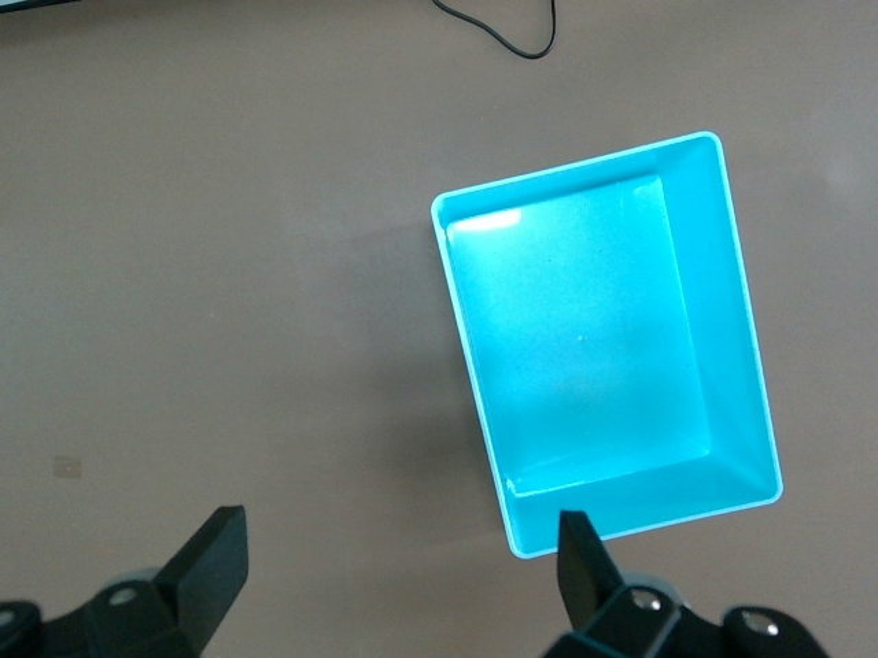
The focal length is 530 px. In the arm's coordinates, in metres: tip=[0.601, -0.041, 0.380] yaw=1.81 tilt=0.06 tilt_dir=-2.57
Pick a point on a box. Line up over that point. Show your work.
Box: pixel (734, 315)
Going straight down, the gripper lands at: (435, 367)
Error right in the image ≈ 0.259 m
Error up in the image ≈ 0.052 m
Image right, in the arm's axes = (cos(yaw), sin(yaw)) = (cos(1.81), sin(1.81)) = (-0.237, 0.972)
Image up, in the arm's axes = (-sin(yaw), cos(yaw)) = (-0.972, -0.237)
Move = error right * image right + error up * image up = 0.259 * (-0.237, 0.972) + 0.052 * (-0.972, -0.237) = (-0.112, 0.239) m
Goal = tip + move = (0.601, -0.041) + (-0.112, 0.239) = (0.489, 0.198) m
Length of the move = sqrt((-0.112)^2 + 0.239^2) = 0.264 m
Lined up to begin with (within 0.02 m)? 0.264 >= 0.02, so no
